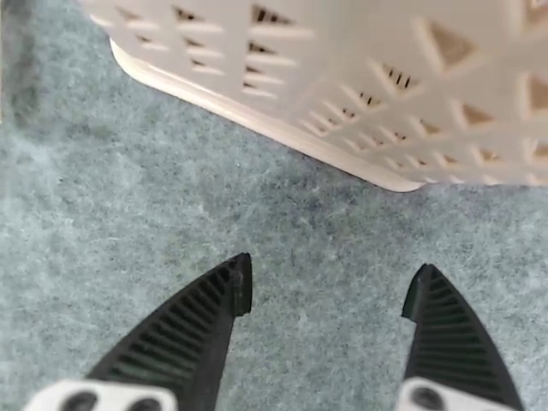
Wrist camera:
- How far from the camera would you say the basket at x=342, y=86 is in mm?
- That's 84 millimeters.
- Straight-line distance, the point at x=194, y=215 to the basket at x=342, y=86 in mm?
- About 93 millimeters apart.
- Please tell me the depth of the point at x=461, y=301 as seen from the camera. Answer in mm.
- I'd estimate 106 millimeters.
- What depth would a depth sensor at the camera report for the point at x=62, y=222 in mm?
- Depth: 151 millimeters.
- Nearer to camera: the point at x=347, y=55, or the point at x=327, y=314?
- It looks like the point at x=347, y=55 is nearer.
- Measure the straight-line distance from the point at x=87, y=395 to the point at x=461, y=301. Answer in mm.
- Around 92 millimeters, point to point.
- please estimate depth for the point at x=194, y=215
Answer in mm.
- Its depth is about 157 millimeters.
